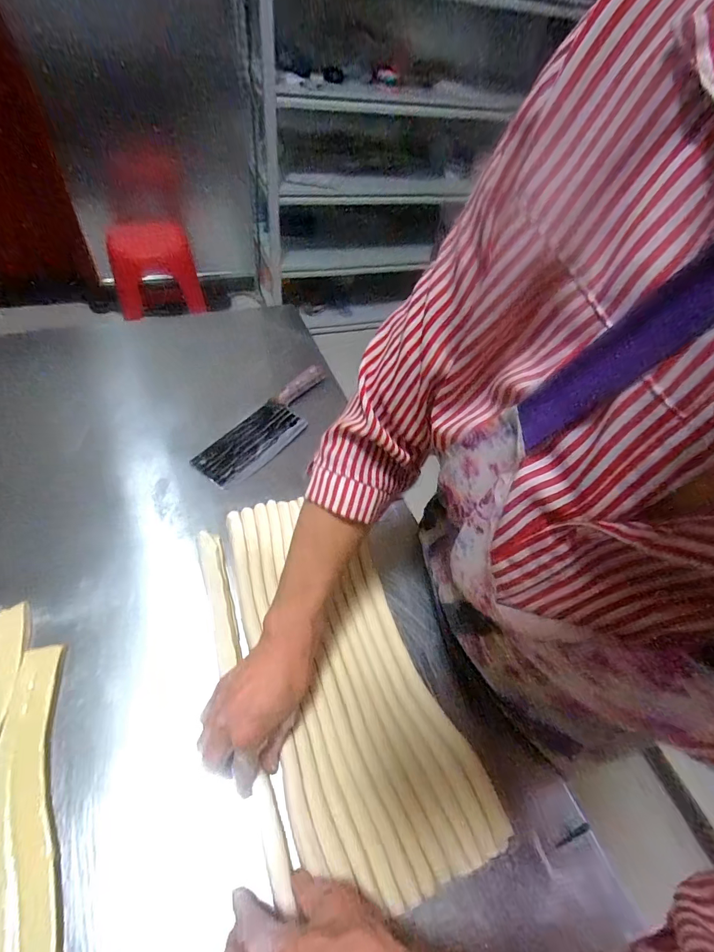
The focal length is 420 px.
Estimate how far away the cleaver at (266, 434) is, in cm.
66.3
